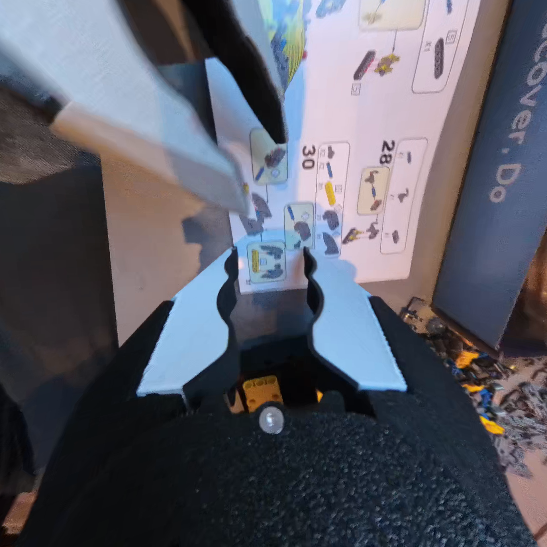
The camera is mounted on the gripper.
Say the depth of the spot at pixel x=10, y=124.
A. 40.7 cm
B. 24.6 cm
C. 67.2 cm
C
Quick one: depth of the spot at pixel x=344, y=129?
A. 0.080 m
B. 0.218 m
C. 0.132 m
C
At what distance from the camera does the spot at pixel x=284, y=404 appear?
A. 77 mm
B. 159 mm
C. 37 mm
B
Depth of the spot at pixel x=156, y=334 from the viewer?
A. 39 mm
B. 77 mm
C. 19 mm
B
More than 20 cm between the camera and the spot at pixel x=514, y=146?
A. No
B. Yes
A
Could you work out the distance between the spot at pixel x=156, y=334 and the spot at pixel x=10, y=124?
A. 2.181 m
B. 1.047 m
B
